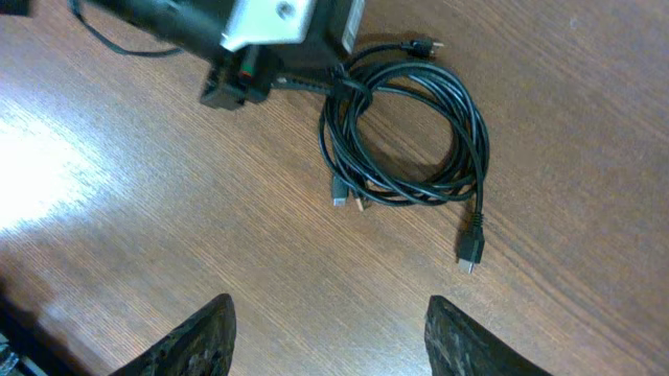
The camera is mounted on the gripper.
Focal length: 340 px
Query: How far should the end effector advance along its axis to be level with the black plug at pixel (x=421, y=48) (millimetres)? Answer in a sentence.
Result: Along where the gripper points, the separation between its tips and the black plug at pixel (x=421, y=48) is 273mm.
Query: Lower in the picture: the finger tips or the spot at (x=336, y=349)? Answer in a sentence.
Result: The spot at (x=336, y=349) is lower in the picture.
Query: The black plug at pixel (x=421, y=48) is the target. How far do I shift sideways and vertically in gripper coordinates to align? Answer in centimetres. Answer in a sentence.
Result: Aligning the claw with the black plug at pixel (x=421, y=48) in gripper coordinates takes 8.3cm right and 5.8cm up.
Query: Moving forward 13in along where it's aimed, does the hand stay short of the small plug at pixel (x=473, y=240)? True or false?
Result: False
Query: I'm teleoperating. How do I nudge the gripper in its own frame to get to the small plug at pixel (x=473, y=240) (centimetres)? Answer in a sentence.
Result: In the end effector's own frame, reaching the small plug at pixel (x=473, y=240) takes a move of 12.3cm right, 9.6cm down and 18.0cm forward.
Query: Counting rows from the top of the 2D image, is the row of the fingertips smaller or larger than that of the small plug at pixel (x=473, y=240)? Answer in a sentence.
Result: The row number is larger for the fingertips.
